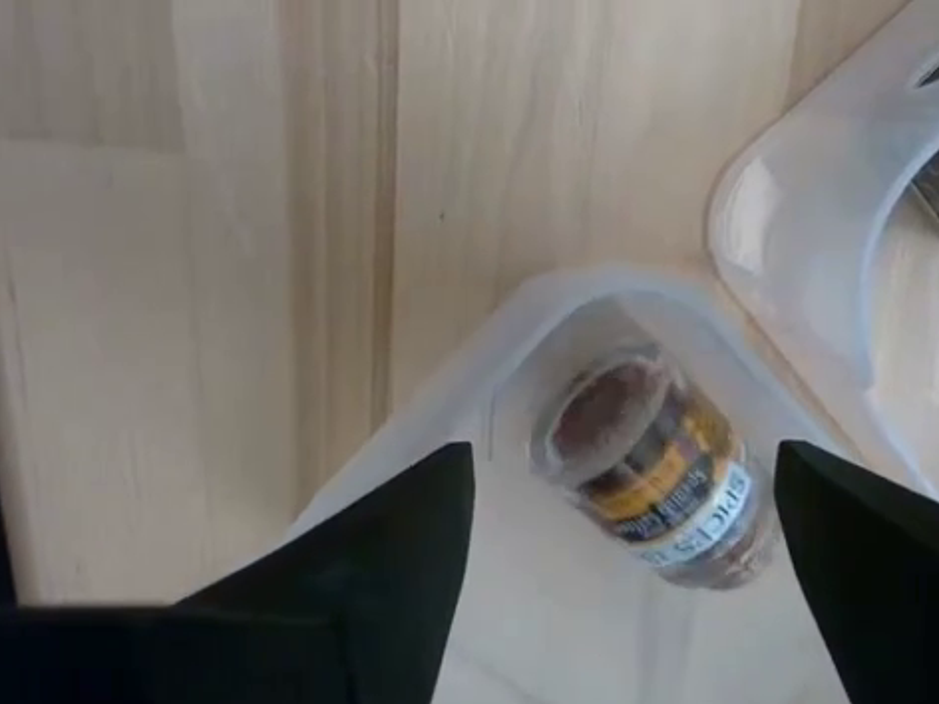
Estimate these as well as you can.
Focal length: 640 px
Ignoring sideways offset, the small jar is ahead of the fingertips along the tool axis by 1.2cm.
